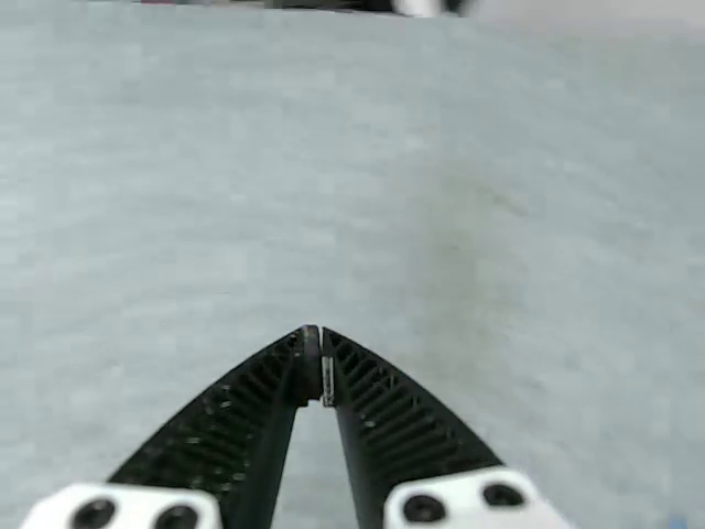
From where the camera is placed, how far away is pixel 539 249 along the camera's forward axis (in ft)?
1.110

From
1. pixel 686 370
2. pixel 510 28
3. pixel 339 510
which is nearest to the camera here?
pixel 339 510

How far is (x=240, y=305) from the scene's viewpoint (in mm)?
299

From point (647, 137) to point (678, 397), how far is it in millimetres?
190

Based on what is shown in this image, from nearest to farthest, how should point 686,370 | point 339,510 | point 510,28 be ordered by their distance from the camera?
1. point 339,510
2. point 686,370
3. point 510,28

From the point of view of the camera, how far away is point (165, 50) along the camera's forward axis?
0.346 meters

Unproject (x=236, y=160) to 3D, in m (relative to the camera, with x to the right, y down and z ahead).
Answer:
(-0.067, -0.063, 0.326)

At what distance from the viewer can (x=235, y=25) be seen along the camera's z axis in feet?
1.187

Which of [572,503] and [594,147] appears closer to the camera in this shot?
[572,503]

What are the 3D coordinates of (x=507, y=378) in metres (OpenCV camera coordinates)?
(0.103, 0.074, 0.309)

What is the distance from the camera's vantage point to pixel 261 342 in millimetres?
295

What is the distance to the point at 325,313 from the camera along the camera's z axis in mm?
304

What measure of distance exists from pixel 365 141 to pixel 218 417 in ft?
0.900

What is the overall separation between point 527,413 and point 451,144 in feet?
0.601

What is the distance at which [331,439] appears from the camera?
11.20 inches

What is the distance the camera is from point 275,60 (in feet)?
1.157

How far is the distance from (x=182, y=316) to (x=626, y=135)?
34.2cm

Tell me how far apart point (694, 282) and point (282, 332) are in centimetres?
28.6

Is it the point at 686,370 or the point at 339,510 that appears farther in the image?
the point at 686,370

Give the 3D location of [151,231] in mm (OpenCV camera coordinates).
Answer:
(-114, -16, 305)

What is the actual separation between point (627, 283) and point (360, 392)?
0.997ft

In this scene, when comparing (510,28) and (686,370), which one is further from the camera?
(510,28)

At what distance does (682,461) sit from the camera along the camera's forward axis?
1.026 feet
